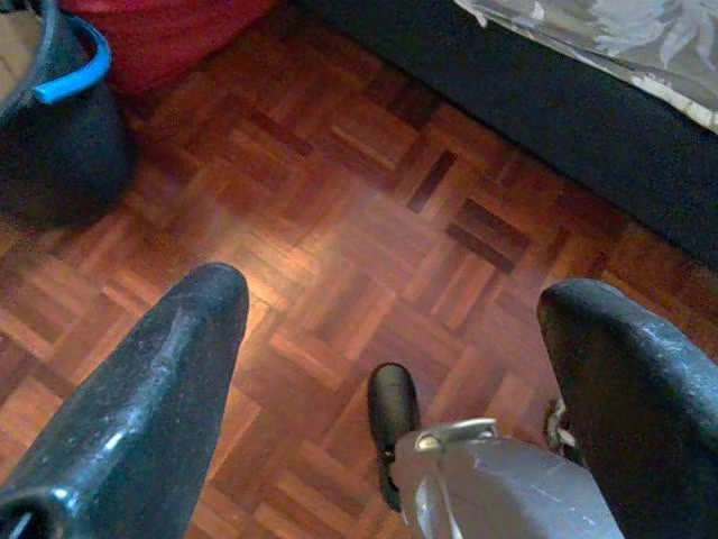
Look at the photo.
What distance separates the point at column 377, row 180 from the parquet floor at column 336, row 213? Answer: ~8.9 cm.
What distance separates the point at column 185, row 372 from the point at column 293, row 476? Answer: ~62.8 cm.
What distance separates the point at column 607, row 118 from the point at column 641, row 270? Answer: ~28.5 cm.
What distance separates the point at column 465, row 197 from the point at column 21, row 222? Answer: ~68.9 cm.
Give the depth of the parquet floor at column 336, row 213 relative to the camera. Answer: ~71.5 cm.
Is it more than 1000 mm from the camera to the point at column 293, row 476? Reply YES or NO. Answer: NO.
